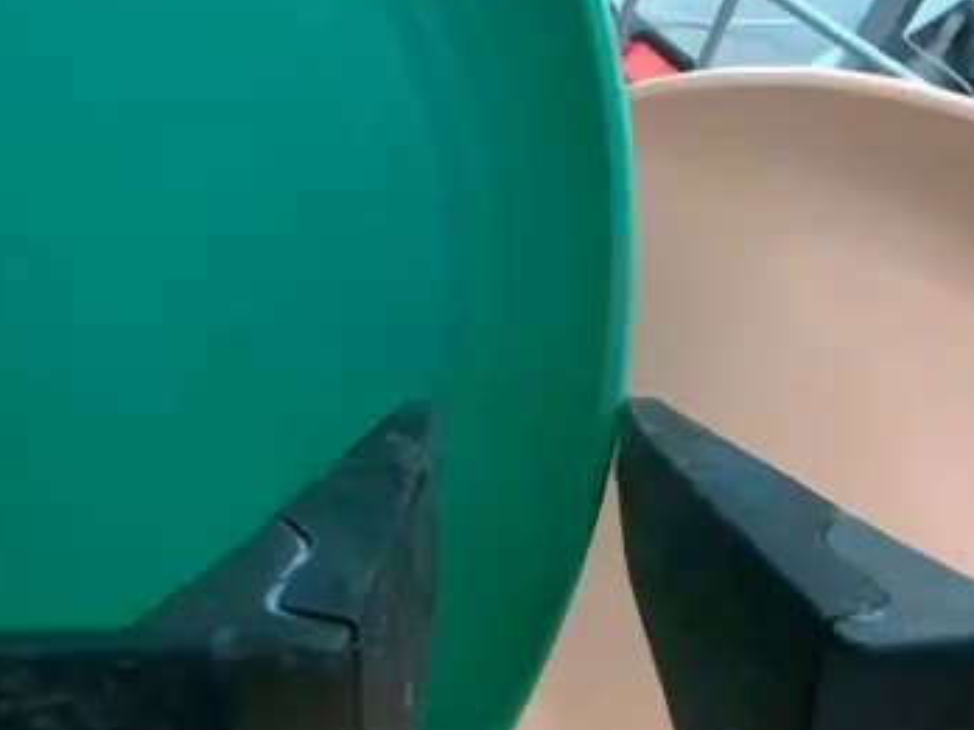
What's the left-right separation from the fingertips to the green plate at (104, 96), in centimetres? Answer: left 7.8 centimetres
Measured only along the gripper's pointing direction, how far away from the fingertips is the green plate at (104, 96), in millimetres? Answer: roughly 73 millimetres
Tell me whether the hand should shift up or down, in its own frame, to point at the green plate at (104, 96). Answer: up
